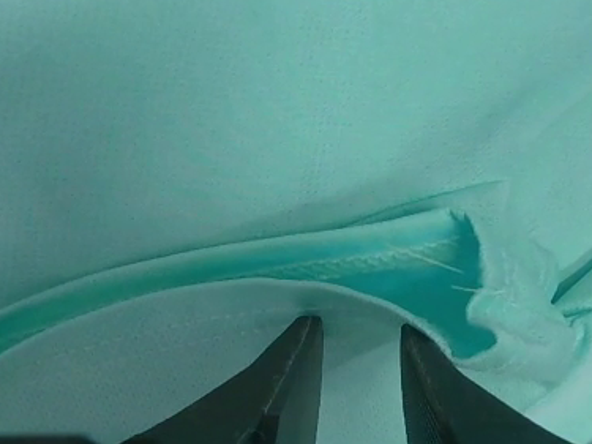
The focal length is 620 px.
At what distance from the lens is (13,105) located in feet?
0.468

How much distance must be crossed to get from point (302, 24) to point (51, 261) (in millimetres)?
81

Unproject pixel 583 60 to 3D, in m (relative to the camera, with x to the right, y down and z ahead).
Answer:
(0.080, -0.045, 0.168)

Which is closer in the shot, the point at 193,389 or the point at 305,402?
the point at 305,402

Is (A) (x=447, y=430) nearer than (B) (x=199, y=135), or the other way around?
(A) (x=447, y=430)

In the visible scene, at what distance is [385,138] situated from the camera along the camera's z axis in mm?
162

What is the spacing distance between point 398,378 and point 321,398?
0.90 inches

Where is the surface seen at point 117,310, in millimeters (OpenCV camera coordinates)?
(-43, 22, 155)

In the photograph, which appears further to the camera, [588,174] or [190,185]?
[588,174]

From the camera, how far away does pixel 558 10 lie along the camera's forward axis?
162 millimetres

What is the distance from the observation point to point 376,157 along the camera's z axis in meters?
0.162

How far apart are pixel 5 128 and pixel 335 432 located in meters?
0.114

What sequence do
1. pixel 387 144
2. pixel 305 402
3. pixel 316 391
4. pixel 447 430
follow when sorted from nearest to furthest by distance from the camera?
pixel 447 430
pixel 305 402
pixel 316 391
pixel 387 144

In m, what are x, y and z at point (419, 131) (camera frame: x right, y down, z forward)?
(0.033, -0.024, 0.163)

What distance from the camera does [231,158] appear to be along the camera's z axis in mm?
155

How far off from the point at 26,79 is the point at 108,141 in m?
0.021

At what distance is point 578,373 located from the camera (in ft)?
0.633

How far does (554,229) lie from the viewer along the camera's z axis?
17.9 centimetres

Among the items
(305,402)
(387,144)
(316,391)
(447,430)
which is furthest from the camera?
(387,144)

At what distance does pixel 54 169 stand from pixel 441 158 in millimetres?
96

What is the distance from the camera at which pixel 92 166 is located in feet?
0.487

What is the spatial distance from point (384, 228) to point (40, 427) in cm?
10.0

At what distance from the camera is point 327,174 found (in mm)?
161
